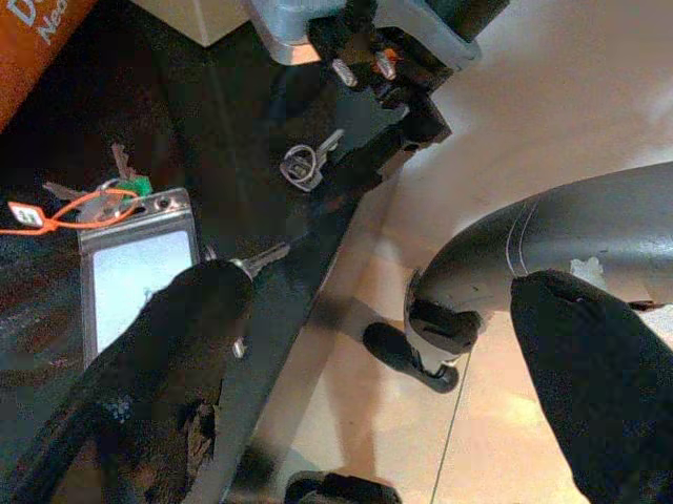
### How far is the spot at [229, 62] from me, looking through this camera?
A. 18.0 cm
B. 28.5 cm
B

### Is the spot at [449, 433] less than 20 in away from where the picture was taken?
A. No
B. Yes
A

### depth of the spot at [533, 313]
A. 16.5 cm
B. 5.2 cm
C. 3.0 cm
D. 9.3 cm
D

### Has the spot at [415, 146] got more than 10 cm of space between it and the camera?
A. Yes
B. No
A

